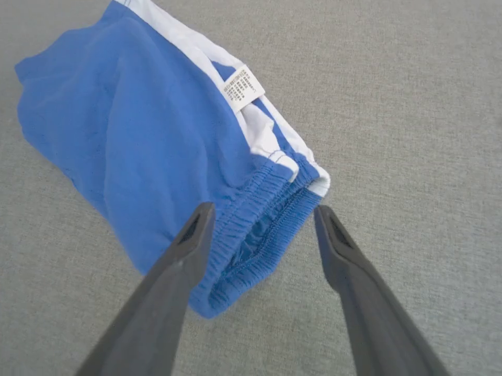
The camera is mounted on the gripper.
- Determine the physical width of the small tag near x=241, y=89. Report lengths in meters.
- 0.024 m
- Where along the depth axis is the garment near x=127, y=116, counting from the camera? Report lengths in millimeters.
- 177 mm
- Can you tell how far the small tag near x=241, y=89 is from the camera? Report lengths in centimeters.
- 18.0 cm
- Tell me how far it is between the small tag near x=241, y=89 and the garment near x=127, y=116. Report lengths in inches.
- 3.2 in
